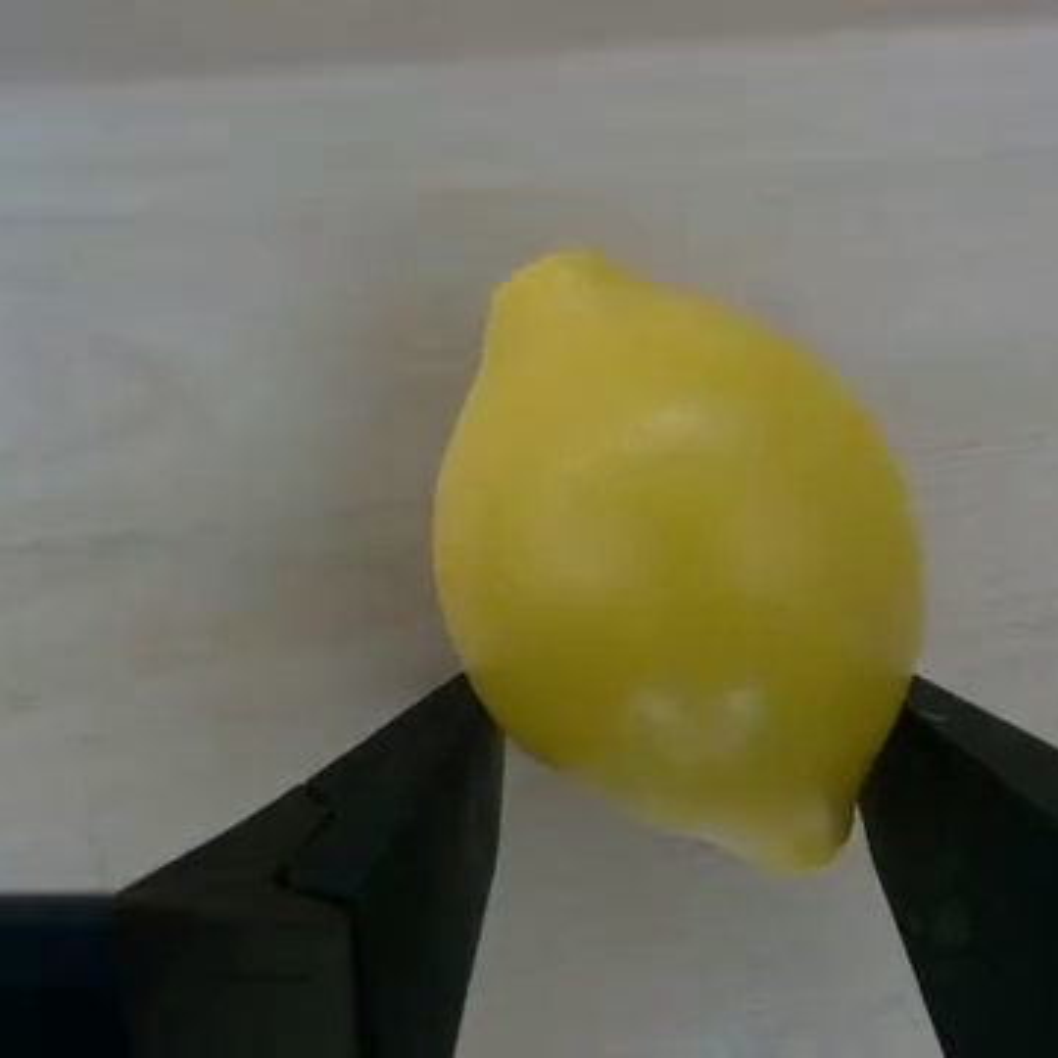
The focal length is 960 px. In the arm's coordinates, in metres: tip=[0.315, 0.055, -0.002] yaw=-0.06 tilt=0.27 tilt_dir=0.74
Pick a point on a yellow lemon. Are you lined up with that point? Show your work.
Yellow lemon: at (680, 559)
Going straight down, the gripper lands at: (655, 703)
Offset right in the picture ≈ -0.004 m
Offset up in the picture ≈ 0.021 m
Picture right, in the arm's axes = (cos(yaw), sin(yaw)) = (cos(-0.06), sin(-0.06)) = (0.998, -0.060)
Picture up, in the arm's axes = (-sin(yaw), cos(yaw)) = (0.060, 0.998)
Move = offset right × picture right + offset up × picture up = -0.004 × (0.998, -0.060) + 0.021 × (0.060, 0.998) = (-0.003, 0.021) m
Target = tip + move = (0.315, 0.055) + (-0.003, 0.021) = (0.312, 0.076) m
Distance to move = √((-0.003)² + 0.021²) = 0.021 m
Lined up (within 0.02 m)? 0.021 ≥ 0.02, so no
